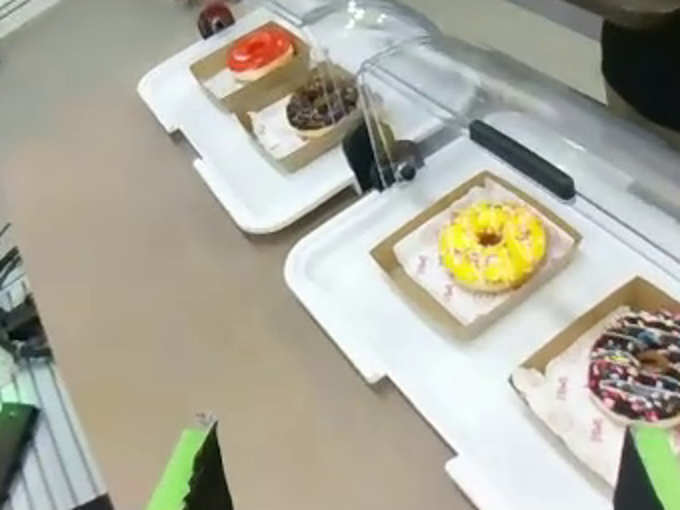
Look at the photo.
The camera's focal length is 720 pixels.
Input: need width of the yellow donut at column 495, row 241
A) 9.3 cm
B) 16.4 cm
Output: A) 9.3 cm
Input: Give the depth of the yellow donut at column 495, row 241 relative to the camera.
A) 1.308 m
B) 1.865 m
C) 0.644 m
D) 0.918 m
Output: C) 0.644 m
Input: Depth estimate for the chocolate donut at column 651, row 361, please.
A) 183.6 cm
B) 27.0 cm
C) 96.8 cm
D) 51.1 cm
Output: D) 51.1 cm
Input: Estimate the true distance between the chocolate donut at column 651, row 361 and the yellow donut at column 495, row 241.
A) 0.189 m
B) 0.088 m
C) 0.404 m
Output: A) 0.189 m
